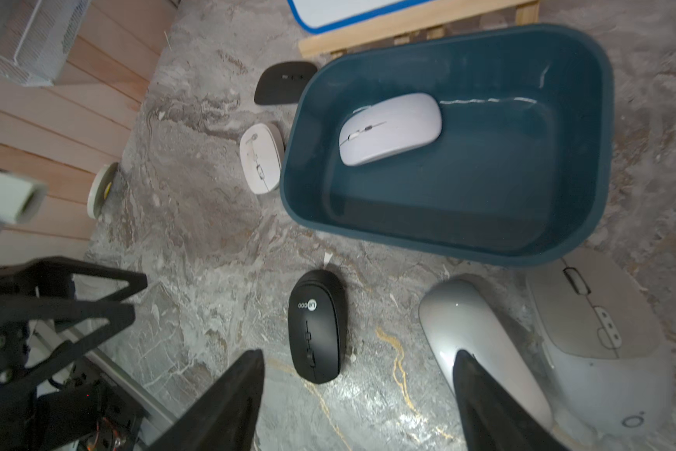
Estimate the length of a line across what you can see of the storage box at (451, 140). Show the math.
Real span ≈ 25.1 cm
Opposite edges: (291, 131), (611, 150)
Span in pixels = √((611 - 291)² + (150 - 131)²) = 321 px
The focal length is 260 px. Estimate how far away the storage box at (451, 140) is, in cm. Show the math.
Distance = focal length × real span / span in pixels = 260 × 25.1 / 321 = 20.3 cm
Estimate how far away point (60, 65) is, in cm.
44.6
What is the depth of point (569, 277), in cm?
17.8
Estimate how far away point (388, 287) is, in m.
0.255
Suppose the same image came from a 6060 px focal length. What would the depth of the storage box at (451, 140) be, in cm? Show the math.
Distance = focal length × real span / span in pixels = 6060 × 25.1 / 321 = 473.9 cm
